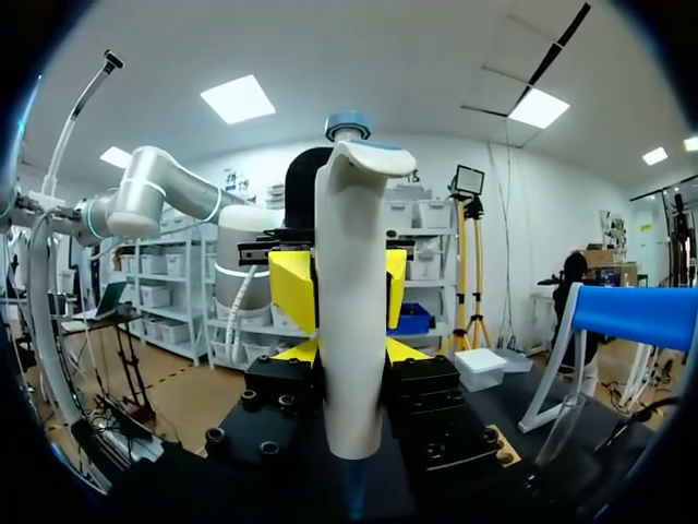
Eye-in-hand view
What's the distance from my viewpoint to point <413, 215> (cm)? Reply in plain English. The camera sees point <413, 215> at a depth of 191.7 cm.
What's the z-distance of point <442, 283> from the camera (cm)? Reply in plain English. Seen from the camera, point <442, 283> lies at a depth of 176.1 cm.
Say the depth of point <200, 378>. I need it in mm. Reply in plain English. In camera coordinates, point <200, 378> has a depth of 1616 mm.
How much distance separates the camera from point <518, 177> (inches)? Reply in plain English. The distance from the camera to point <518, 177> is 89.6 in.
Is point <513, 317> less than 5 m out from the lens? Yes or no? Yes
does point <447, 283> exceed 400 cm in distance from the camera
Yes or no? No
